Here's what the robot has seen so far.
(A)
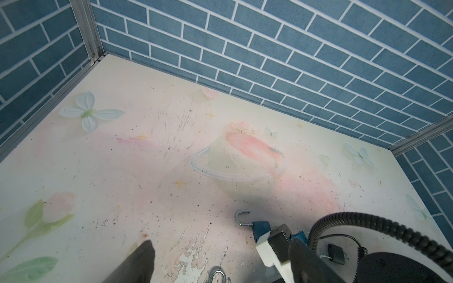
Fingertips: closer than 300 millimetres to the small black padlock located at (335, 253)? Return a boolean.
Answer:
False
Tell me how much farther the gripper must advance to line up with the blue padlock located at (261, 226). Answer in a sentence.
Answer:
The axial distance from the jaws to the blue padlock located at (261, 226) is 164 millimetres.
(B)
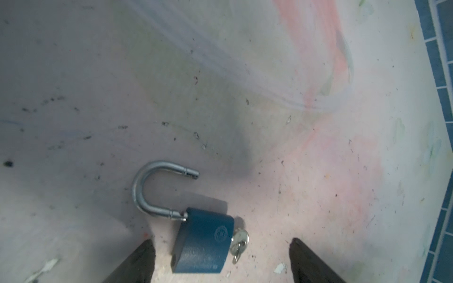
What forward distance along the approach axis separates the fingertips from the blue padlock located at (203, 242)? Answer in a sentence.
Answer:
The remaining forward travel before the fingers are even with the blue padlock located at (203, 242) is 7 millimetres.
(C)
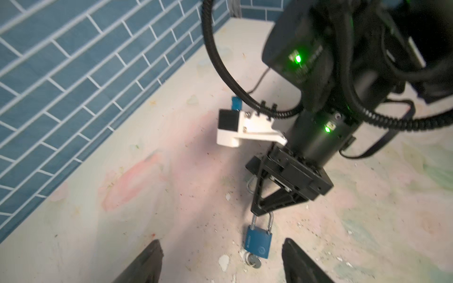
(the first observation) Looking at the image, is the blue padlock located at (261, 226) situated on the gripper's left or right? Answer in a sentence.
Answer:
Horizontally, the blue padlock located at (261, 226) is offset from the gripper to the right.
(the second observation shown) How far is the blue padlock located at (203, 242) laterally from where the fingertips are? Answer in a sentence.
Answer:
Relative to the jaws, the side-to-side position of the blue padlock located at (203, 242) is 10 millimetres left.
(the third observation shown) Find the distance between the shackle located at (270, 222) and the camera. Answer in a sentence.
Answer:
Relative to the camera, the shackle located at (270, 222) sits at a depth of 254 millimetres.
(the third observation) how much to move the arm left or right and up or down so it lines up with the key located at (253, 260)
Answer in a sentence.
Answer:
In the plane normal to the approach direction, the tool must move to align with the key located at (253, 260) by 55 millimetres right and 164 millimetres down.
